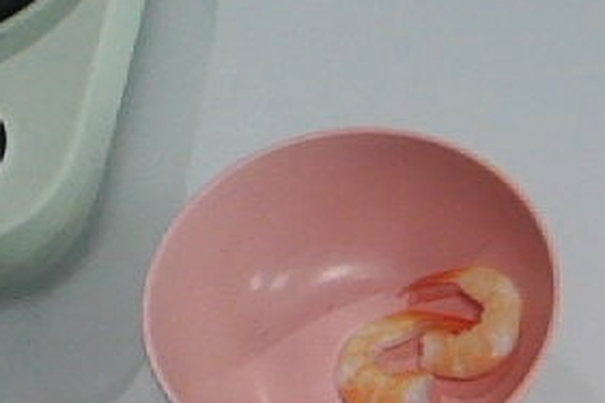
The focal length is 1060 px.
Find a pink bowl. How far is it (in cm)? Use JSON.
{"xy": [298, 248], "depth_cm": 38.6}
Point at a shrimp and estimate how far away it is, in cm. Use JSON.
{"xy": [470, 354], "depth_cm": 36.4}
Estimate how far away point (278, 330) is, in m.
0.383
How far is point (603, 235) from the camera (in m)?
0.417
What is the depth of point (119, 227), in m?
0.428
